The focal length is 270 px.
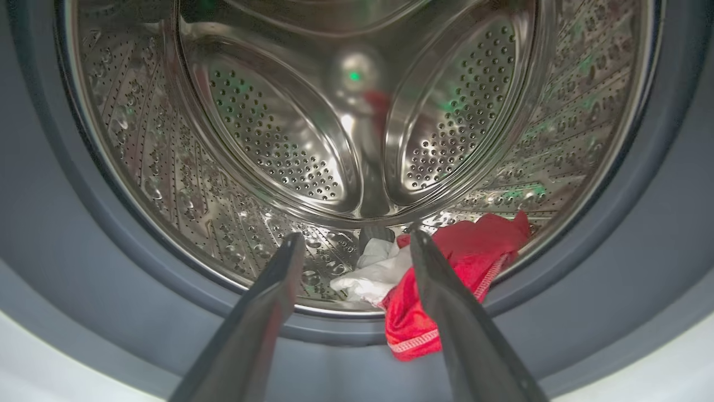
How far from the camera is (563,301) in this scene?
143 millimetres

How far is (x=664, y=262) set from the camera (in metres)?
0.109

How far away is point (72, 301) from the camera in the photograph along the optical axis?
0.136m

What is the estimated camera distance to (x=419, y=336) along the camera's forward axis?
177 millimetres

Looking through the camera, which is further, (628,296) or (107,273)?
(107,273)

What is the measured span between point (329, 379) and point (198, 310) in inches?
4.20

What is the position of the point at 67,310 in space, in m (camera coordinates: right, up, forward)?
(-0.151, -0.048, 0.132)

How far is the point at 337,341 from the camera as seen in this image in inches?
8.03

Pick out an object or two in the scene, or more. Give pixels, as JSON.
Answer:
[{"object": "steel drum", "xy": [268, 140]}]

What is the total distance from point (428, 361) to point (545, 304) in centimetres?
8.3

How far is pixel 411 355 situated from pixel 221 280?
15.9cm

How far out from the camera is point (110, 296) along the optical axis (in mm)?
156

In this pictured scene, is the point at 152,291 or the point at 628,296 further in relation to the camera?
the point at 152,291

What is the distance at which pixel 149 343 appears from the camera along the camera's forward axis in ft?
0.523

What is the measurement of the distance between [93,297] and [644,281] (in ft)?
0.918

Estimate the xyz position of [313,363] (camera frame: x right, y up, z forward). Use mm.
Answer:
(-32, -104, 191)

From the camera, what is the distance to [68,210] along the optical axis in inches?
5.96

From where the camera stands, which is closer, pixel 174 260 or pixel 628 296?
pixel 628 296
